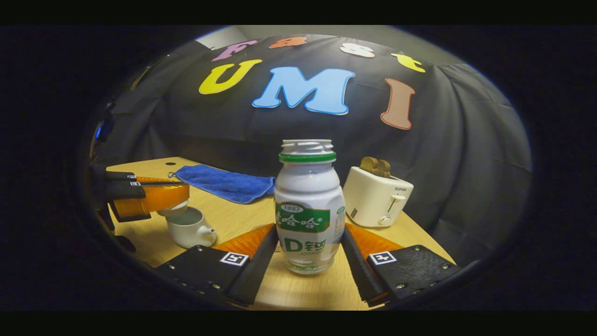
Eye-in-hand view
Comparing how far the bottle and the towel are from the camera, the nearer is the bottle.
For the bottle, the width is 0.053 meters.
